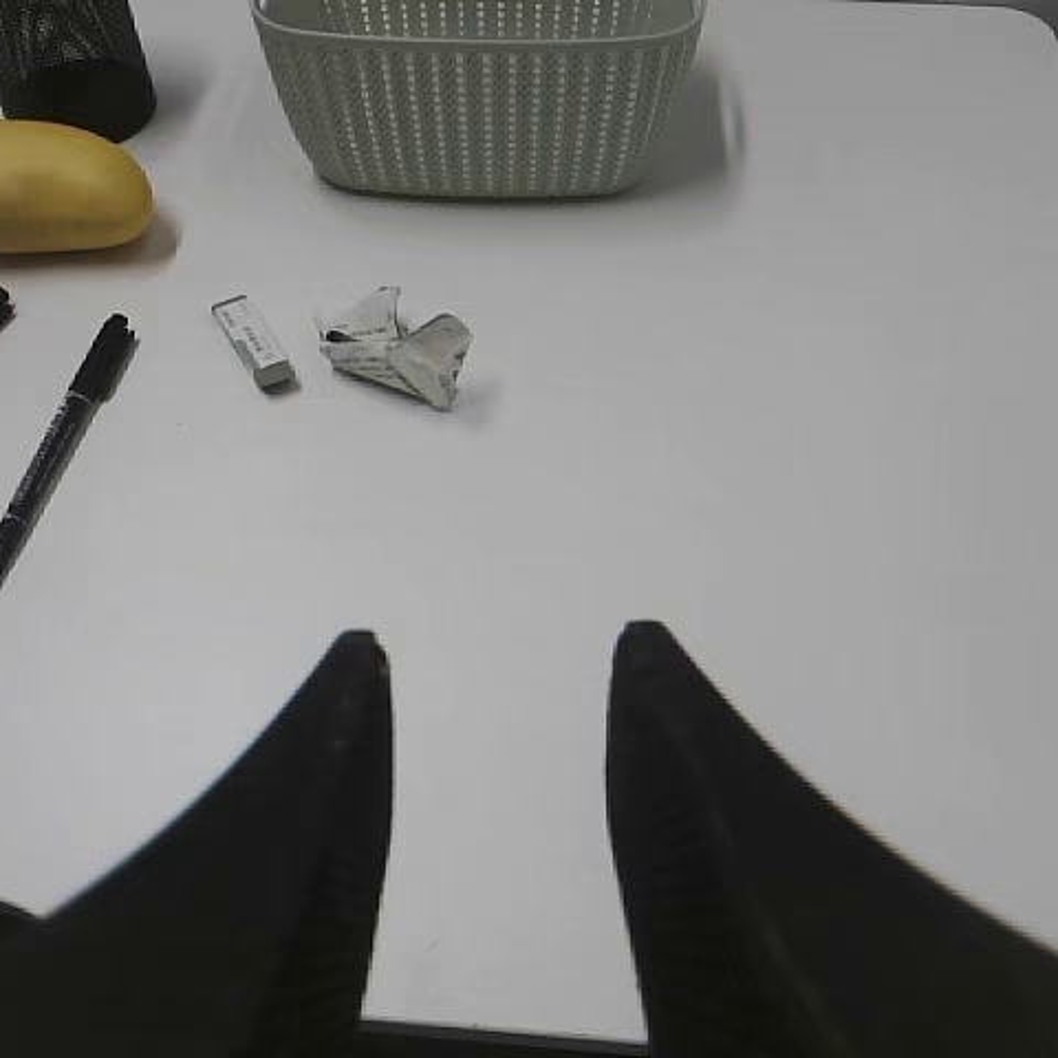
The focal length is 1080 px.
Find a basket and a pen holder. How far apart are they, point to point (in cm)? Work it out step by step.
Basket: at (411, 98), depth ≈ 48.2 cm
Pen holder: at (62, 60), depth ≈ 53.6 cm
Difference across the image ≈ 18.0 cm
Depth difference = 53.6 - 48.2 = 5.4 cm
Total distance = sqrt(difference across the image^2 + depth difference^2) = sqrt(18.0^2 + 5.4^2) = 18.8 cm
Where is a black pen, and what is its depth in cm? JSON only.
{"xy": [98, 375], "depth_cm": 45.3}
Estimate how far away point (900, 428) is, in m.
0.445
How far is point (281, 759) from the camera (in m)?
0.089
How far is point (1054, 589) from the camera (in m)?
0.398
